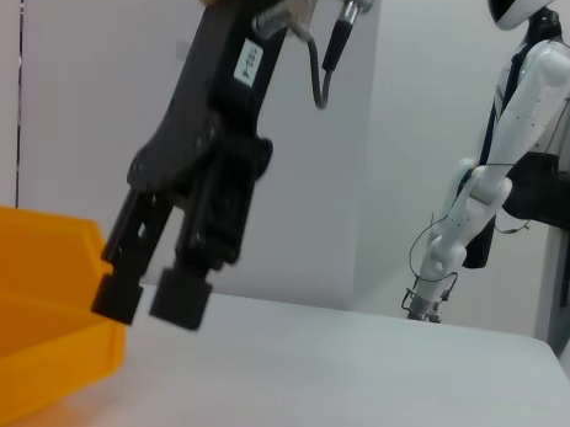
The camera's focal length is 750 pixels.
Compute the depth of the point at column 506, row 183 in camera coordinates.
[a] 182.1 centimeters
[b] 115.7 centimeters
[a] 182.1 centimeters
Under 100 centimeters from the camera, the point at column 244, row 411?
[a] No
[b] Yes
[b] Yes
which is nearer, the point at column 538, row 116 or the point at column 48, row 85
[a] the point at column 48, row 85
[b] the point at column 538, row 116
[a] the point at column 48, row 85
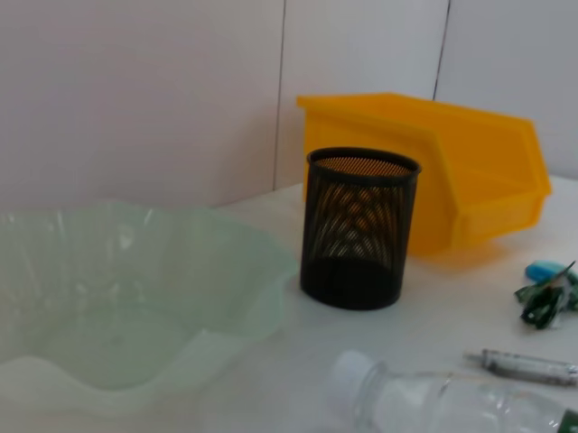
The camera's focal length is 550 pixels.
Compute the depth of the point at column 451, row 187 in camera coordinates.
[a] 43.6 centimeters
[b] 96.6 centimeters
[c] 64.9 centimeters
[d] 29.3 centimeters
[a] 43.6 centimeters
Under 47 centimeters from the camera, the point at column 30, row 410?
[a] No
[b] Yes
[b] Yes
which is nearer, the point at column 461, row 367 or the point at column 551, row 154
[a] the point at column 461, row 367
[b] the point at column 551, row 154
[a] the point at column 461, row 367
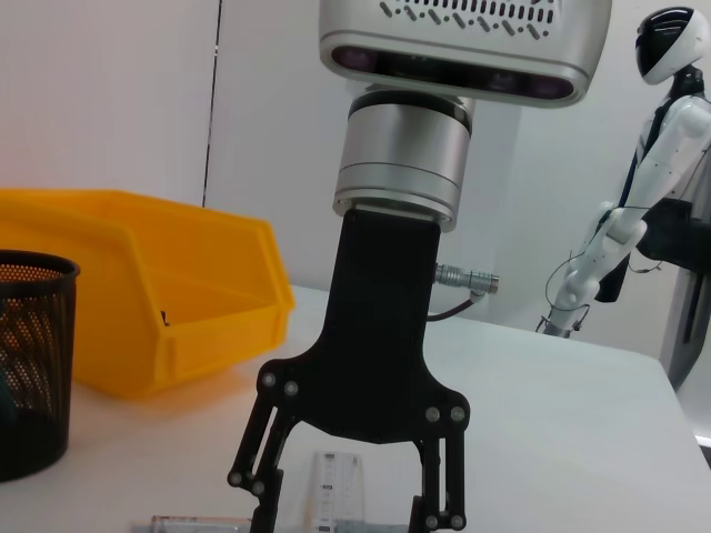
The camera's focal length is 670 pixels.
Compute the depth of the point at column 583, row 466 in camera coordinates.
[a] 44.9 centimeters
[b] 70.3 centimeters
[a] 44.9 centimeters
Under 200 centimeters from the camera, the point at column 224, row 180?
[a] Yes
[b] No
[a] Yes
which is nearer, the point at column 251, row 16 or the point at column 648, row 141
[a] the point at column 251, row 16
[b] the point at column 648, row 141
[a] the point at column 251, row 16
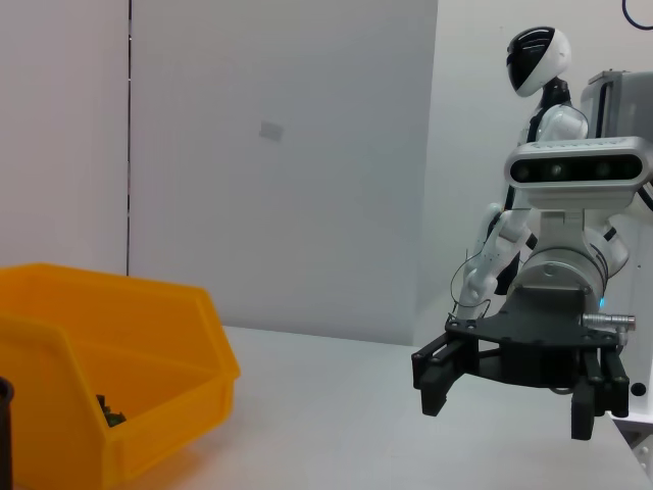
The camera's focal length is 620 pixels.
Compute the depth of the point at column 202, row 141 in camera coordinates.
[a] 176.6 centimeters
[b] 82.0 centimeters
[b] 82.0 centimeters
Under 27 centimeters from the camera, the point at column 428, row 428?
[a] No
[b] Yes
[a] No
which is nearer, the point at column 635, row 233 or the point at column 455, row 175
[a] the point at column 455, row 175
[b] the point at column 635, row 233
[b] the point at column 635, row 233
